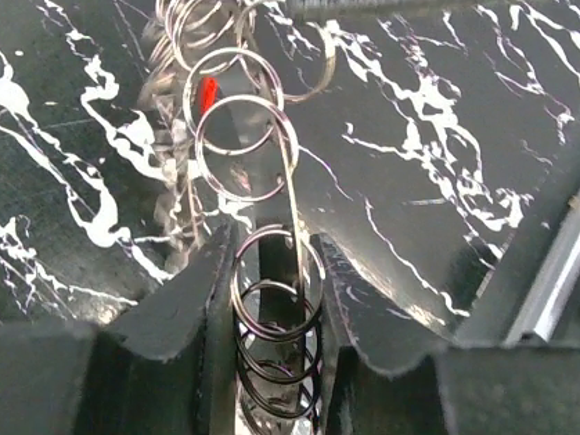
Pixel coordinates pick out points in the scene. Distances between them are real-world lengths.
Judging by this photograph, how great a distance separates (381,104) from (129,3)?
155 mm

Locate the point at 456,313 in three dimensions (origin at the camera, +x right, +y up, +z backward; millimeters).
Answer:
(94, -54, -309)

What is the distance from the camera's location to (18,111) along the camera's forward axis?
246mm

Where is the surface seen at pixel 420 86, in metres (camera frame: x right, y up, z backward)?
(0.083, 0.083, -0.338)

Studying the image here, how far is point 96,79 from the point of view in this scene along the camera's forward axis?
26.3cm

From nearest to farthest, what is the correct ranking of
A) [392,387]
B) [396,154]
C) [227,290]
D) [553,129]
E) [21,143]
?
[392,387]
[227,290]
[21,143]
[396,154]
[553,129]

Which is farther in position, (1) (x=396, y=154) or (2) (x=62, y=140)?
(1) (x=396, y=154)

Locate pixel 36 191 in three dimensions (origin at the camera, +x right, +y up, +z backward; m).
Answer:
(-0.114, 0.012, -0.242)

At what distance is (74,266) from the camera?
24.1 cm

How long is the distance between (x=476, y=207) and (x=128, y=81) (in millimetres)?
216

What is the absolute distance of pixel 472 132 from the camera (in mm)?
345

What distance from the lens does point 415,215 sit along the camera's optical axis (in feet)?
1.031

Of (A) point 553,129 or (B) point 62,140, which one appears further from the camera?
(A) point 553,129

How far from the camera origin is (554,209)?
0.366 metres

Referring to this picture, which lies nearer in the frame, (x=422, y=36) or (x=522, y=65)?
(x=422, y=36)

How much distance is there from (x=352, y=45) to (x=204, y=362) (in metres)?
0.278

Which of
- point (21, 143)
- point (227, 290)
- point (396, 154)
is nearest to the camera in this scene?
point (227, 290)

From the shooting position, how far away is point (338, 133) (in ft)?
1.009

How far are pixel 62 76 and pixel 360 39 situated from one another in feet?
0.576

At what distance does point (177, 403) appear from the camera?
0.068m

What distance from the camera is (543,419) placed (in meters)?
0.032

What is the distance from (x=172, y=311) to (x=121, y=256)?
0.552ft

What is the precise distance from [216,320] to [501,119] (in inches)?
12.44
